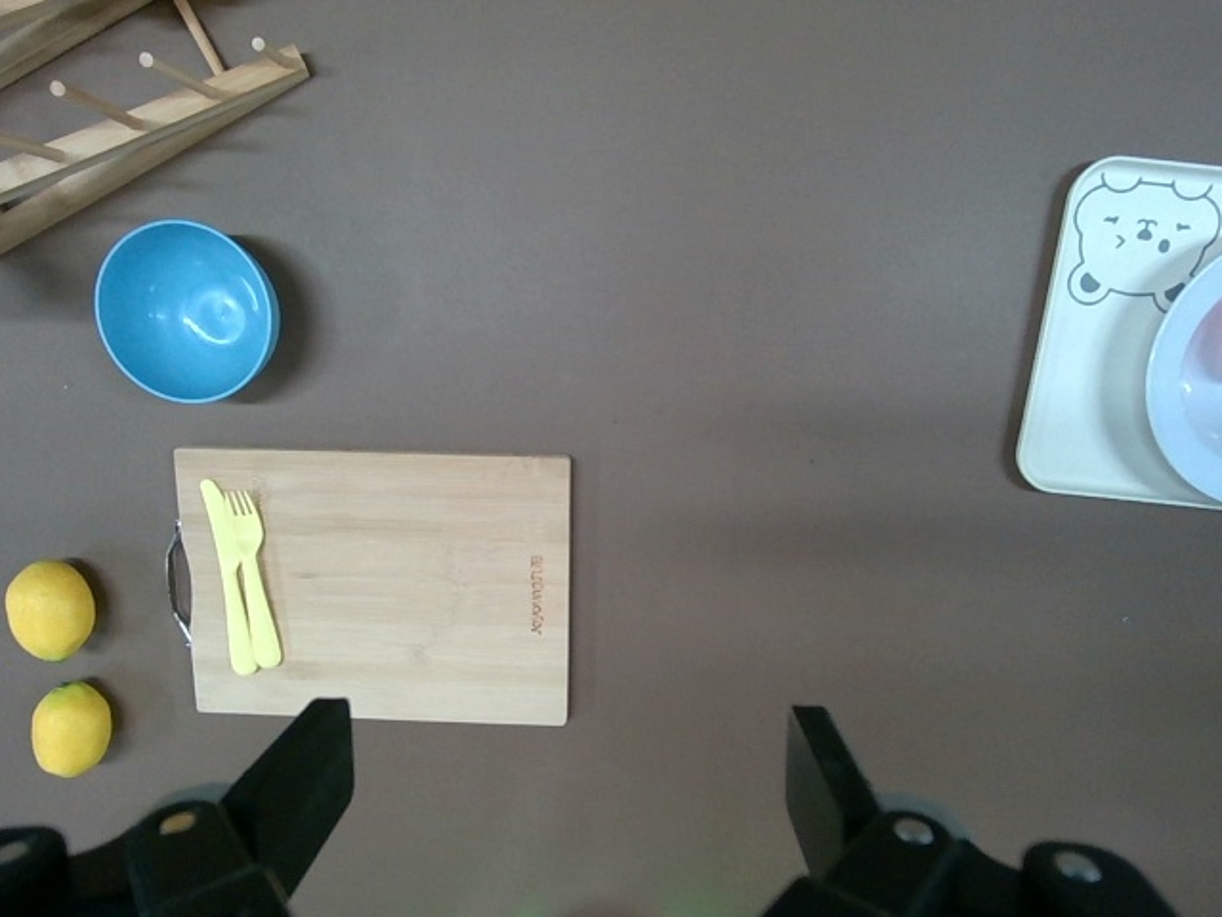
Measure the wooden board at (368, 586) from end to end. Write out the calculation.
Actual size ≈ 32.3 cm
Opposite edges: (192, 582), (568, 591)
Apparent size = √((568 - 192)² + (591 - 582)²) = 376 px
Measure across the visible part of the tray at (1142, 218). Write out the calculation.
Actual size ≈ 27.3 cm
Opposite edges: (1119, 157), (1119, 499)
Apparent size = 499 - 157 = 342 px
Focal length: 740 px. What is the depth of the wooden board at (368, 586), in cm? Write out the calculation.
Distance from the camera = focal length × actual size / apparent size = 740 × 32.3 / 376 = 63.6 cm
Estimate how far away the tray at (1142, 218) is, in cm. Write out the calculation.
Distance from the camera = focal length × actual size / apparent size = 740 × 27.3 / 342 = 59.1 cm
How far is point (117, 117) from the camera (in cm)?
51.1
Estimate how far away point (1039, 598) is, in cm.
63.6
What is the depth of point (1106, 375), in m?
0.598
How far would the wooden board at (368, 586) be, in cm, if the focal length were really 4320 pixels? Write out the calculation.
Distance from the camera = focal length × actual size / apparent size = 4320 × 32.3 / 376 = 371.1 cm
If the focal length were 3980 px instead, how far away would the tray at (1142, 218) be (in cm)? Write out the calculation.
Distance from the camera = focal length × actual size / apparent size = 3980 × 27.3 / 342 = 317.7 cm
